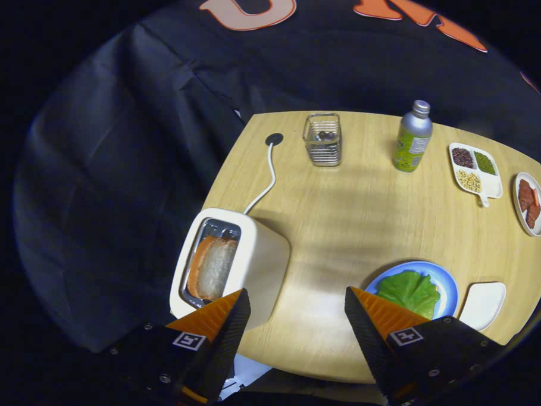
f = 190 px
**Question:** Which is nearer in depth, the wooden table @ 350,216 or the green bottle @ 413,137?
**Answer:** The nearer one is the green bottle.

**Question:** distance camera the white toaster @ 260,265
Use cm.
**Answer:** The white toaster @ 260,265 sits about 26.4 cm away.

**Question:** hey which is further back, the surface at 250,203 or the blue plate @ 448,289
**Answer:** The surface at 250,203, by depth.

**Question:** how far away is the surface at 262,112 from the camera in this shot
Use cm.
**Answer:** 86.6 cm, roughly.

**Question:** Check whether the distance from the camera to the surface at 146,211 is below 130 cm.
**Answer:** yes

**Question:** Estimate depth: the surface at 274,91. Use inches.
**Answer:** It's about 28.4 in away.

